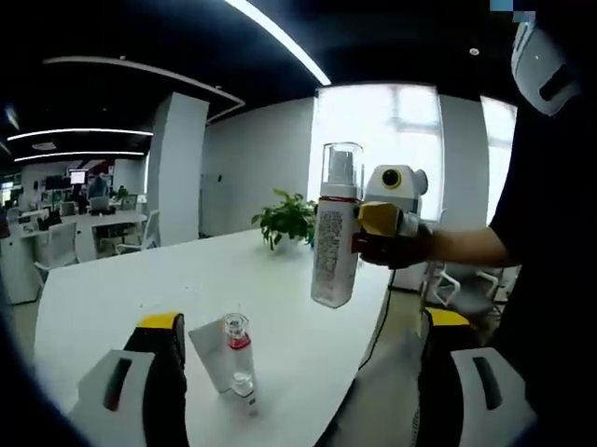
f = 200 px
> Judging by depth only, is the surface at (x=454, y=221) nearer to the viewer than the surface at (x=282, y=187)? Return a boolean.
true
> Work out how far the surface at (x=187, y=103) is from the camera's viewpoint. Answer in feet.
About 7.4 feet from the camera.
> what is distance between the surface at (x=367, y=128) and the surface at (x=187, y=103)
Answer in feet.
Straight line: 8.8 feet.
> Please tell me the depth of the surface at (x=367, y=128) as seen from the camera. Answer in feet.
I'd estimate 7.3 feet.
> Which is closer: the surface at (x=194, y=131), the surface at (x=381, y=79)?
The surface at (x=381, y=79) sits closer.
